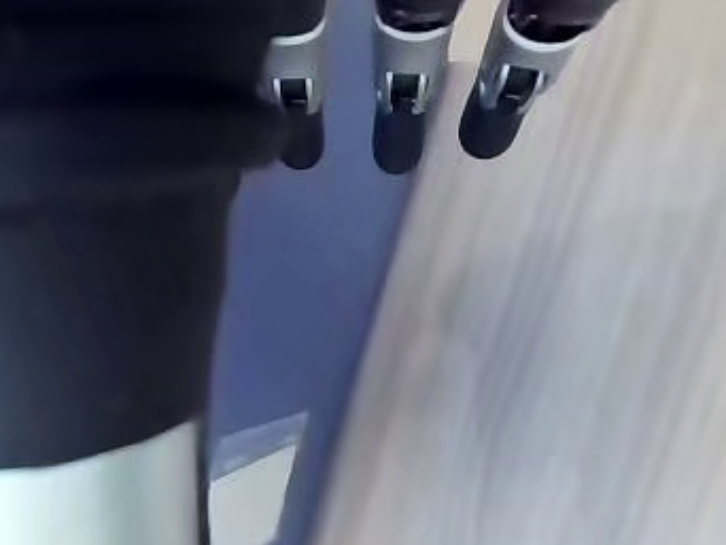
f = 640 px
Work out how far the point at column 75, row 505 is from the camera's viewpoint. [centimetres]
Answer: Close to 5.8 cm.
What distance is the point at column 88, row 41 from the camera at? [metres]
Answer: Depth: 0.047 m.
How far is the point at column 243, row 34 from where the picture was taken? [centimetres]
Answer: Depth: 5.7 cm.
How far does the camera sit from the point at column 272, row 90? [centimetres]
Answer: Looks like 13.9 cm.
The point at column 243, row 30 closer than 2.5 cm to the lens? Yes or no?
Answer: no
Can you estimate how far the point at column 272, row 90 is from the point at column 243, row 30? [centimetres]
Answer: About 8.5 cm.
